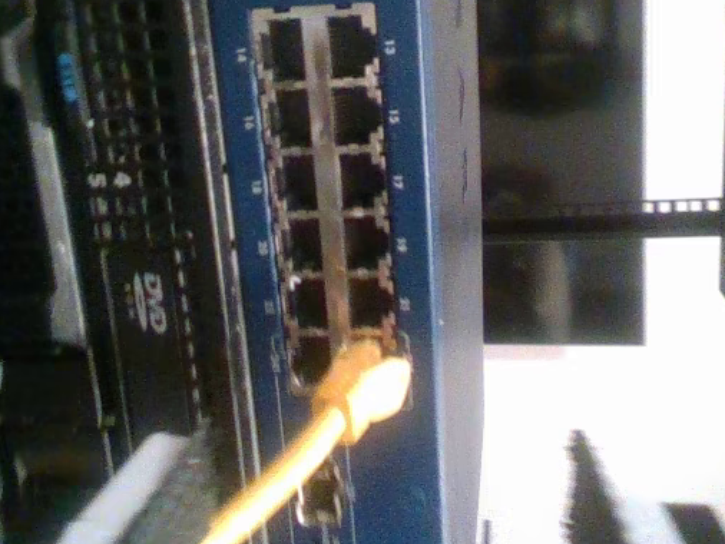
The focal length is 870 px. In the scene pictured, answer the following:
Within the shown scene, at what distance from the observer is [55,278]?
0.626ft

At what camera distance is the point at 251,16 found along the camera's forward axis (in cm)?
18.0

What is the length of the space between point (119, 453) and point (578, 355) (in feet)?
8.840

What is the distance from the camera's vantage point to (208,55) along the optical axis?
18.2 centimetres

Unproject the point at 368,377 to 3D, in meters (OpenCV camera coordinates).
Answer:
(0.001, 0.022, 0.181)

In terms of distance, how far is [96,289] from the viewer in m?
0.194

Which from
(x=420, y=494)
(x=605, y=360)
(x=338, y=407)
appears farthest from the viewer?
(x=605, y=360)

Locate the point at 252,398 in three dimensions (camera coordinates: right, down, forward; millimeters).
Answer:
(-26, 30, 207)

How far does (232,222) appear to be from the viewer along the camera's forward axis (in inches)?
7.68

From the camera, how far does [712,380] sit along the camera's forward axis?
8.989 feet

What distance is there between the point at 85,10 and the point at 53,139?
0.089ft

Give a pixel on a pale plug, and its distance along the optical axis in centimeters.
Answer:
[364, 392], 17.6 centimeters

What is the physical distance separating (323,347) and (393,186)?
0.138 feet

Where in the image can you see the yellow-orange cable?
(270,500)

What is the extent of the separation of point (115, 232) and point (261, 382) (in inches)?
1.90

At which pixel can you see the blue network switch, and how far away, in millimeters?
(419, 256), 192 millimeters

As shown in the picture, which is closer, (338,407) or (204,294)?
(338,407)

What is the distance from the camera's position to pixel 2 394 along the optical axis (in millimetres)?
205

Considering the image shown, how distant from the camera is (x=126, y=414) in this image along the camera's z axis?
0.202 meters

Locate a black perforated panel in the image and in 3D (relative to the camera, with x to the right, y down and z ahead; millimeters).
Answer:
(102, 128), at (-53, -30, 181)
